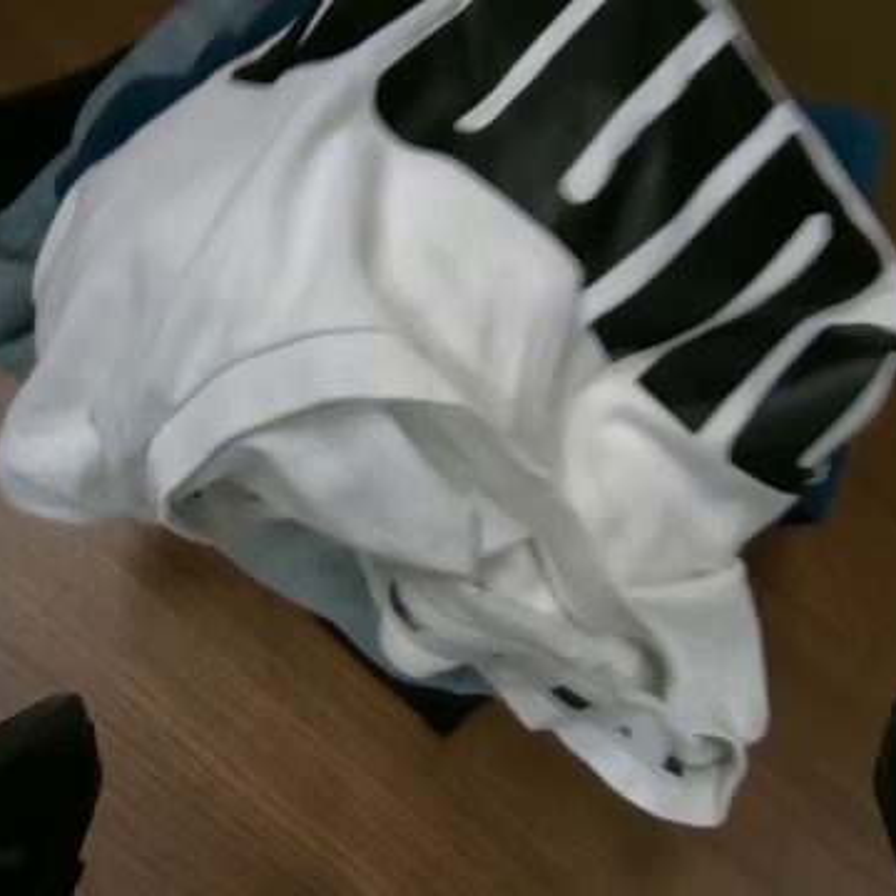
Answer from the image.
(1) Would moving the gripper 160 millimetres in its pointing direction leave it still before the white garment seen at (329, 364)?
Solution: no
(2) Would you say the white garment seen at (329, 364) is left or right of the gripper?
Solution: That's left.
